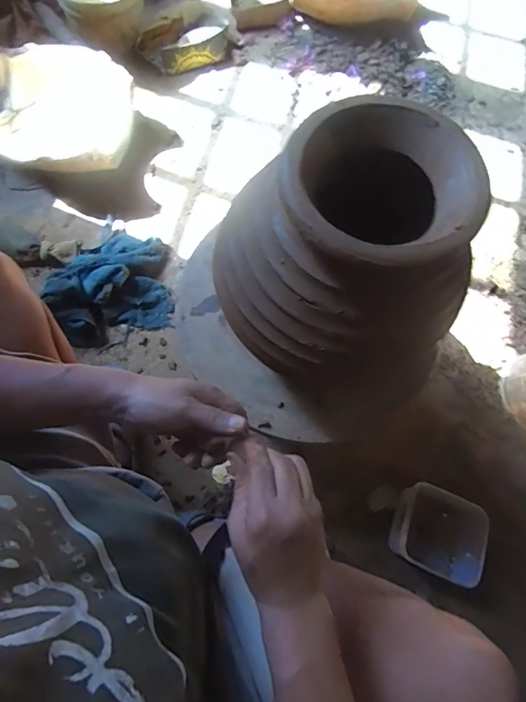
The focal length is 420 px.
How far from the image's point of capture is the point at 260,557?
0.367 meters

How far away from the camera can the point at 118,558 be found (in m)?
0.339

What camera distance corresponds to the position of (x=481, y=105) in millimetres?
1121

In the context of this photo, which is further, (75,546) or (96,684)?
(75,546)

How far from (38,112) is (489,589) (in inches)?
54.14

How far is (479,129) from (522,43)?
33.6cm

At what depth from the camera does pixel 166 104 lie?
1052 millimetres

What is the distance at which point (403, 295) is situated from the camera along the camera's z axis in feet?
1.193

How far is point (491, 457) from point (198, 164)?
911 mm

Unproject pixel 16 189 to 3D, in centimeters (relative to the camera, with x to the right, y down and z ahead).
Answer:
(-59.2, -38.7, 93.5)

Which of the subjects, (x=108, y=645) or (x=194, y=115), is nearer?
(x=108, y=645)

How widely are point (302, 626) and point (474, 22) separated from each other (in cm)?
152.4

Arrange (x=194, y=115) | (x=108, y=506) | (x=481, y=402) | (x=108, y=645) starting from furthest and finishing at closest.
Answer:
(x=194, y=115) > (x=481, y=402) > (x=108, y=506) > (x=108, y=645)

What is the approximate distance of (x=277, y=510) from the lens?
365 mm

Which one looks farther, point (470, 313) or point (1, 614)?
point (470, 313)

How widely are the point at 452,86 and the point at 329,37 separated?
35.5cm

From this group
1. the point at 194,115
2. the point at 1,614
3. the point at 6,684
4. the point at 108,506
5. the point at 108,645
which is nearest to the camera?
the point at 6,684

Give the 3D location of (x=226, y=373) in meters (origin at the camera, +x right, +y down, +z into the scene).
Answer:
(-0.057, 0.030, 0.626)

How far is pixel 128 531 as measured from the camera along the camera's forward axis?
0.379m

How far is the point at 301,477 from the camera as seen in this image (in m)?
0.404

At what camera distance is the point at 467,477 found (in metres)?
0.863

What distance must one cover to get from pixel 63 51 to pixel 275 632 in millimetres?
1145

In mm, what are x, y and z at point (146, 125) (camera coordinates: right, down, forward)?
(-305, -586, 1025)
